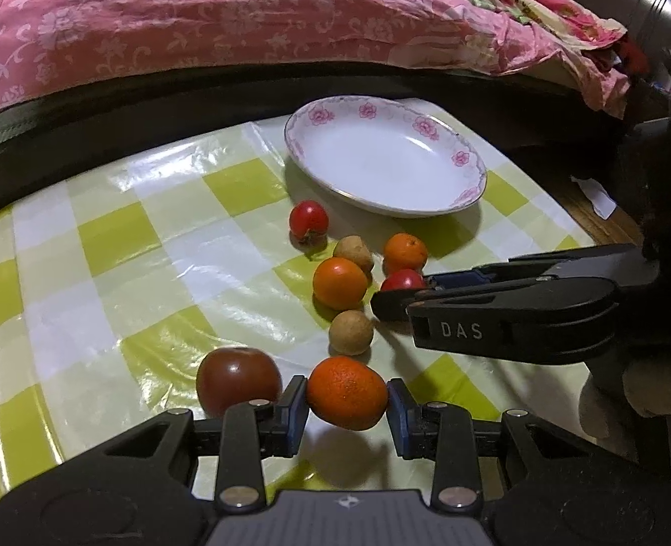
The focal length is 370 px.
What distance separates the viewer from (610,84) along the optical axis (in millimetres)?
778

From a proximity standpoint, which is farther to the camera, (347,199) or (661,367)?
(347,199)

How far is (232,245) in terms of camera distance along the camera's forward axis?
25.4 centimetres

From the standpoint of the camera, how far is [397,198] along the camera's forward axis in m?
0.310

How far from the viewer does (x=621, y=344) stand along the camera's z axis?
10.7 centimetres

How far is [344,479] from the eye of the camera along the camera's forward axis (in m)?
0.167

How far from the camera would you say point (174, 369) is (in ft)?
0.614

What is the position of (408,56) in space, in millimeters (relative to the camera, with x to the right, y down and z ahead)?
(88, -275, 404)

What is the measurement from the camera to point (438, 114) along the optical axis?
0.441 m

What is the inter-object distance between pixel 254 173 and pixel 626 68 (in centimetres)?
143.8

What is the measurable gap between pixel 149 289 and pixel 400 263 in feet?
0.549

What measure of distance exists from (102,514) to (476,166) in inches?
14.13

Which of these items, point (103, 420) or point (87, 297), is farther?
point (87, 297)

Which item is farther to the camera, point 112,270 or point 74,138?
point 74,138

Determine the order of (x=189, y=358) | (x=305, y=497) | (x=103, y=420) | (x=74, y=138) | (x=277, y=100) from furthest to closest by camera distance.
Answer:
(x=277, y=100), (x=74, y=138), (x=189, y=358), (x=103, y=420), (x=305, y=497)

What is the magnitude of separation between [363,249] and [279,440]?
6.40 inches

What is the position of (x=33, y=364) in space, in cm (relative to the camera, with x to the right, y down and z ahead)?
(-18.2, 5.0, 16.2)

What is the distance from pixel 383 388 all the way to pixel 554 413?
160mm

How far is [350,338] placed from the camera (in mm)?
204

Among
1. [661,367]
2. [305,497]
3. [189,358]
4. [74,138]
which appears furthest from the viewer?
[74,138]

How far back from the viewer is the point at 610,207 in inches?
42.37

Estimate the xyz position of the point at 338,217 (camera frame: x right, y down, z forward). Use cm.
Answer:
(0.2, -4.3, 29.0)

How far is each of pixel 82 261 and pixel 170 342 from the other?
0.322ft
